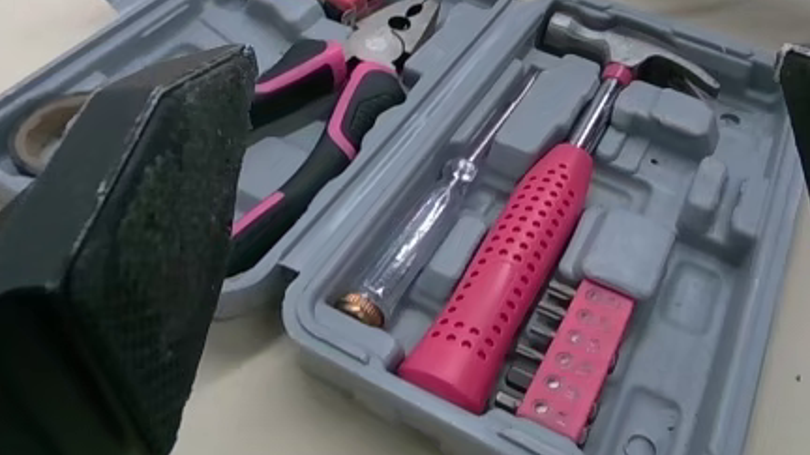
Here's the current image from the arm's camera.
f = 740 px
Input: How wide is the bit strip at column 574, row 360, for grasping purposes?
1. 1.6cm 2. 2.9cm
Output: 1
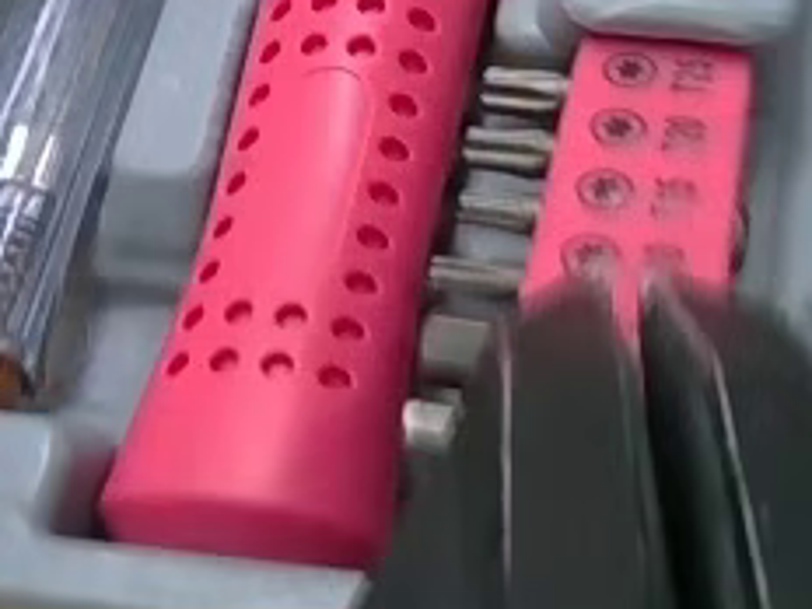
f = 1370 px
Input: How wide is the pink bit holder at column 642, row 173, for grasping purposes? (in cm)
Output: 1.7cm
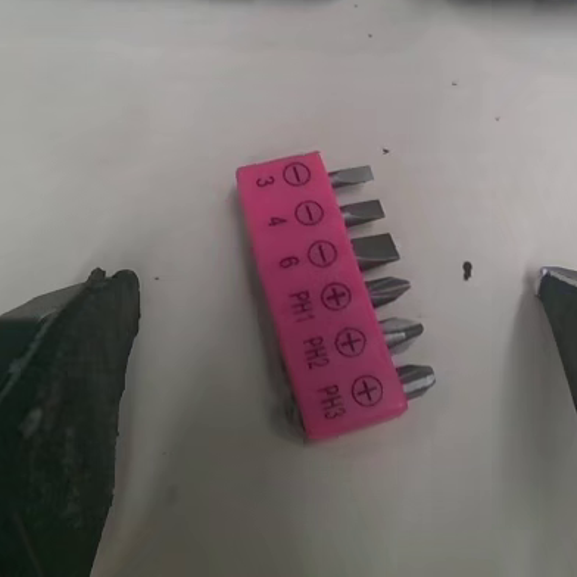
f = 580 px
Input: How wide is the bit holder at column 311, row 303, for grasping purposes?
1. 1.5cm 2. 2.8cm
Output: 1
